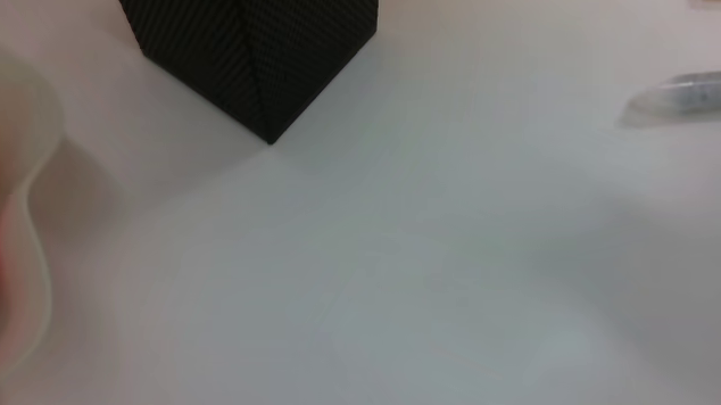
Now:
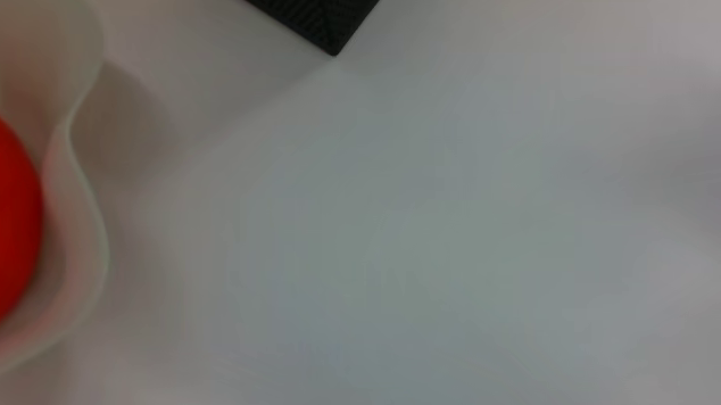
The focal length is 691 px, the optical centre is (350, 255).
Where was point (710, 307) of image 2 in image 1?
[582, 376]
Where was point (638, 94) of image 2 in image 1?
[527, 193]
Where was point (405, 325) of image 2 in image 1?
[320, 383]
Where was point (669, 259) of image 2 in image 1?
[548, 333]
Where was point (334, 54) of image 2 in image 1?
[271, 142]
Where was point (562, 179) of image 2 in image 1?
[461, 260]
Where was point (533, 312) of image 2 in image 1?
[433, 374]
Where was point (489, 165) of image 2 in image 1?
[400, 245]
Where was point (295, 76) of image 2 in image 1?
[235, 159]
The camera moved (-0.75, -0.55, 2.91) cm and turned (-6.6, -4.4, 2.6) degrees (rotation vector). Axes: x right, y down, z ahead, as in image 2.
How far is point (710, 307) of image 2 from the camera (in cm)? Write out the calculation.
Match in image 1: (582, 376)
Lens distortion: small
With the camera's turn undone = (582, 376) rotated by (6.6, 4.4, -2.6) degrees = (643, 286)
Disparity in x = 643 − 710 = -67 px
Pixels from centre = 643 − 350 = 293 px
Depth = (focal length × move right − pixels from centre × move ahead) / disparity = (691 × (-0.75) − 293 × 2.91) / (-67) = (-518.25 − 852.63) / (-67) = -1370.88 / (-67) = 20.5 cm
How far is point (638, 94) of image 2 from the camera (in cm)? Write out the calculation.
Match in image 1: (527, 193)
Lens distortion: small
With the camera's turn undone = (527, 193) rotated by (6.6, 4.4, -2.6) degrees = (584, 100)
Disparity in x = 584 − 638 = -54 px
Pixels from centre = 584 − 350 = 234 px
Depth = (focal length × move right − pixels from centre × move ahead) / disparity = (691 × (-0.75) − 234 × 2.91) / (-54) = (-518.25 − 680.94) / (-54) = -1199.19 / (-54) = 22.2 cm
